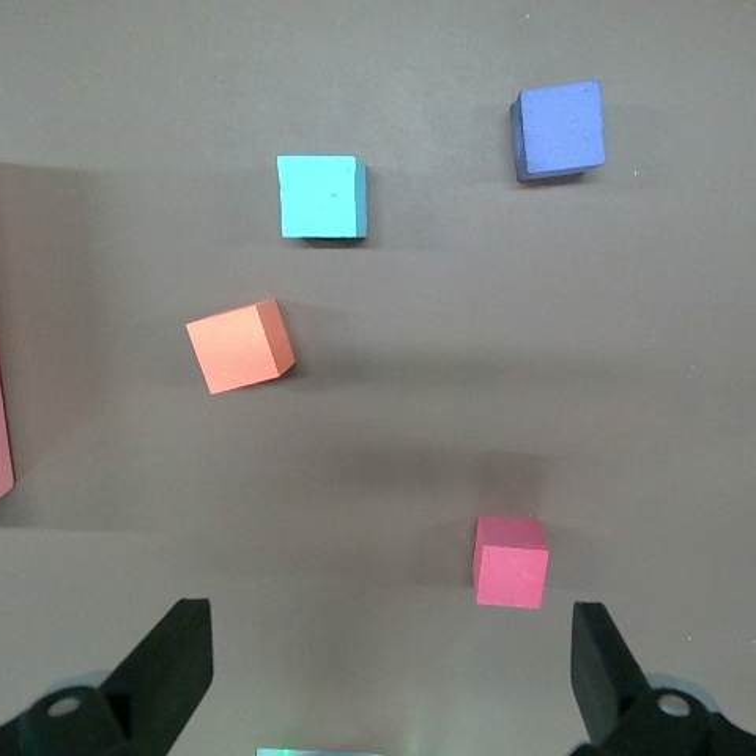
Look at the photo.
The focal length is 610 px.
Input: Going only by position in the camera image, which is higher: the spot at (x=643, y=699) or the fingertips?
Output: the fingertips
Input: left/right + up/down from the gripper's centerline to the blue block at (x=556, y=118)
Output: right 10.0 cm, then up 23.1 cm
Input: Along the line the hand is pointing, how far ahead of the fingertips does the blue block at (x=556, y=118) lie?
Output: 30.0 cm
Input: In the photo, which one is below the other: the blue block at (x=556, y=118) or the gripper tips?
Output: the gripper tips
